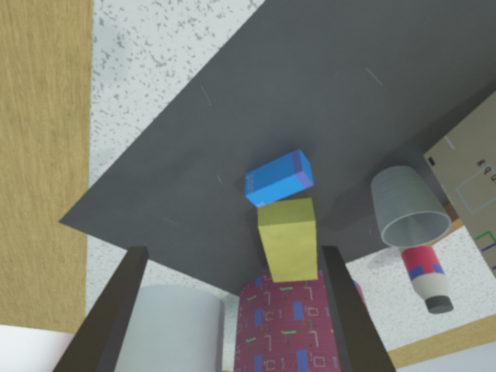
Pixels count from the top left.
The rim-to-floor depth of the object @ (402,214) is 6.4 cm.
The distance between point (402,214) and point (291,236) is 13.2 cm.
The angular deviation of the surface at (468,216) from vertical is 0 degrees.
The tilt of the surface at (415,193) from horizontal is 85 degrees.
